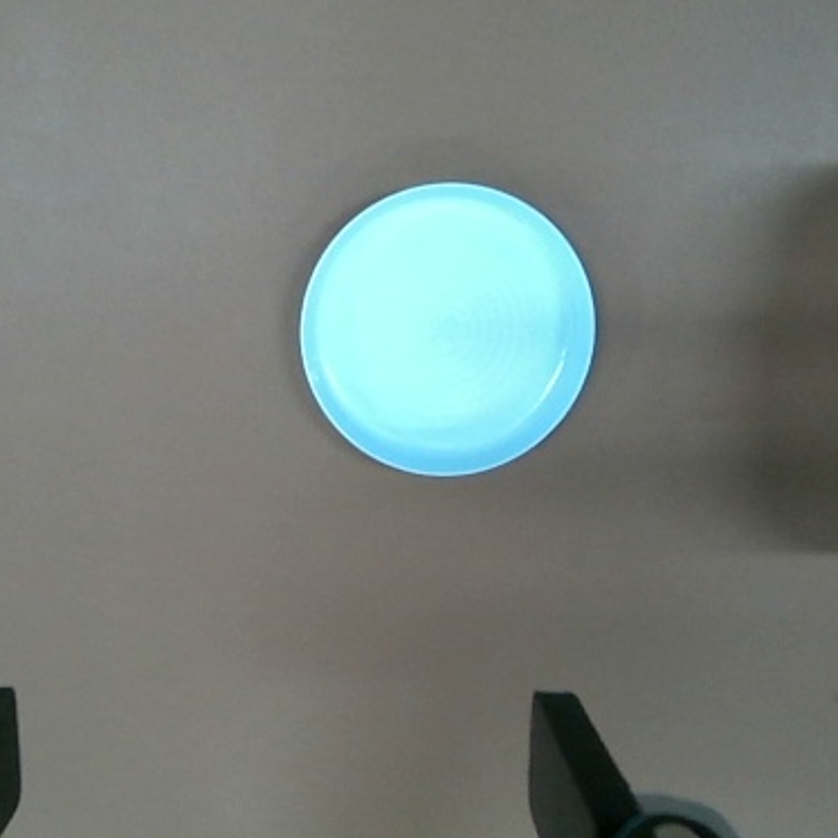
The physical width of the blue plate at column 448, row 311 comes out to 18.6 centimetres.
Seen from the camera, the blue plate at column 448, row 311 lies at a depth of 56.3 centimetres.
